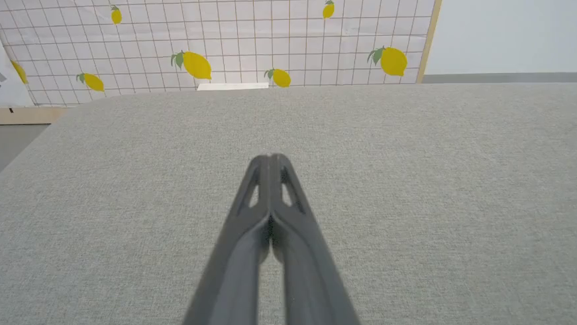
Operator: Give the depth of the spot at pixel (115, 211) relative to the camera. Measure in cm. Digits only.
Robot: 27.9
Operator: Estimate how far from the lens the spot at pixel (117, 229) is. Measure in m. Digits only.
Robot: 0.264
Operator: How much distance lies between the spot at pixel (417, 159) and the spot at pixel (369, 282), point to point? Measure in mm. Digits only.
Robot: 149
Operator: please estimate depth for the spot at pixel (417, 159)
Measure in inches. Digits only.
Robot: 13.1
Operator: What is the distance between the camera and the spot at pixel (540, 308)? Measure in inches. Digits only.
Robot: 8.9
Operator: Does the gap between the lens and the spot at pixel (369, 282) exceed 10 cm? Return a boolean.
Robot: True
